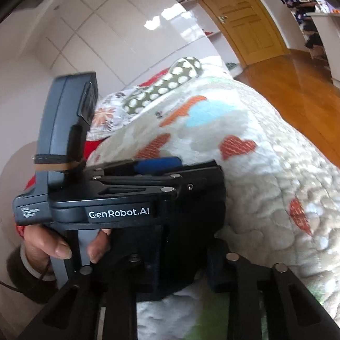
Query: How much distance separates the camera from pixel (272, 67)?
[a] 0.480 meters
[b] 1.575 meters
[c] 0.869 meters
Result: [b] 1.575 meters
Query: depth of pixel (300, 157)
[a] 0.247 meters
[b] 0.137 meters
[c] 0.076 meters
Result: [b] 0.137 meters
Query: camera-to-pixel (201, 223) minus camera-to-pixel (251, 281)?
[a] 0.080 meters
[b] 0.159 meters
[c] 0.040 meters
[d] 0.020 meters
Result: [c] 0.040 meters
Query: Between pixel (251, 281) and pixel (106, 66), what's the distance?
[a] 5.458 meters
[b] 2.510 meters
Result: [b] 2.510 meters
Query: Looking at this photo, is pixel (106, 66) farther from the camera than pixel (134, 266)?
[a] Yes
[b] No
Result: [a] Yes
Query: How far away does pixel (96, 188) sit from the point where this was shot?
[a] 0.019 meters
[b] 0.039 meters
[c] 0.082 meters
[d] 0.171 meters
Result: [c] 0.082 meters
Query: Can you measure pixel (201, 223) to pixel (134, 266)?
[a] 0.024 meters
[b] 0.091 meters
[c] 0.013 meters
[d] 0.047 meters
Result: [d] 0.047 meters
